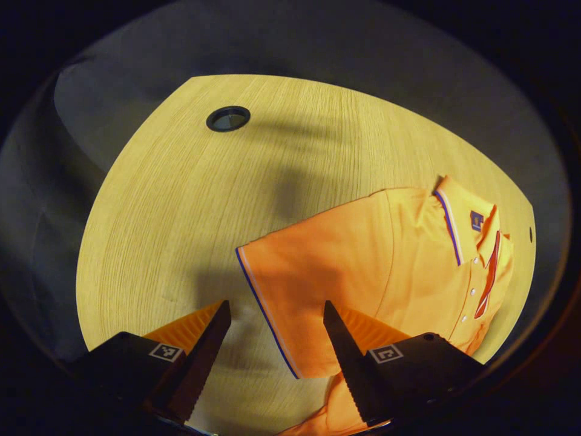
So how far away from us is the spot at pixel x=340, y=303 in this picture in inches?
6.0 inches
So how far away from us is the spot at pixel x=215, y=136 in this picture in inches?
7.9 inches
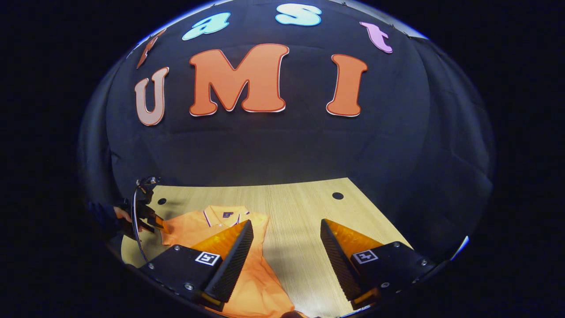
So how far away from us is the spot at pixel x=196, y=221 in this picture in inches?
15.2 inches
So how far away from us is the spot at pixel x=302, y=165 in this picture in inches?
23.9 inches
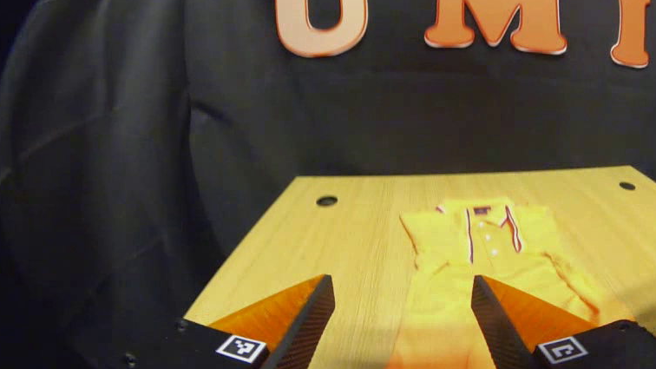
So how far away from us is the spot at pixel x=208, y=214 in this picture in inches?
34.9 inches
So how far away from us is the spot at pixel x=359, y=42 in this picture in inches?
24.6 inches
